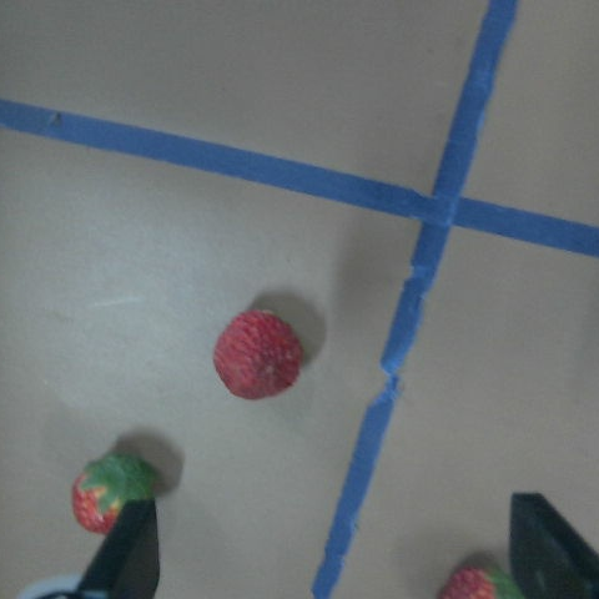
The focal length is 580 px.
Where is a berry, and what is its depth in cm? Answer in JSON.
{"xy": [257, 355], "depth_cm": 19.2}
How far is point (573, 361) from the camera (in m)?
0.20
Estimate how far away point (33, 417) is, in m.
0.24
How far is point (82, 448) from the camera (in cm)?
24.1
